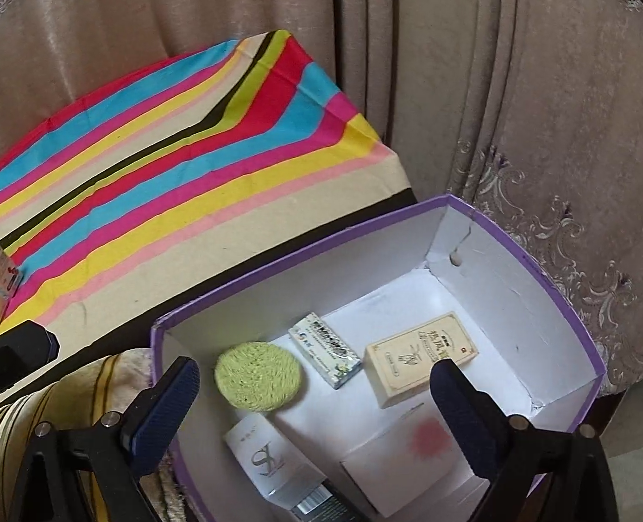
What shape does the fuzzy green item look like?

It looks round.

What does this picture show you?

It shows my black gripper fingers in front of an open, purple-edged white box containing small packages and a green fuzzy item, with striped fabric and curtains behind.

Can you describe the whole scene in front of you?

An open white box with purple edges holds a fuzzy green round item and several small packages. Brightly striped fabric lies behind it on the left, and brownish curtains hang in the background. My dark gripper fingers reach in from the lower left and lower right.

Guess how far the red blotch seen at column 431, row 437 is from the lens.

about 0.193 meters

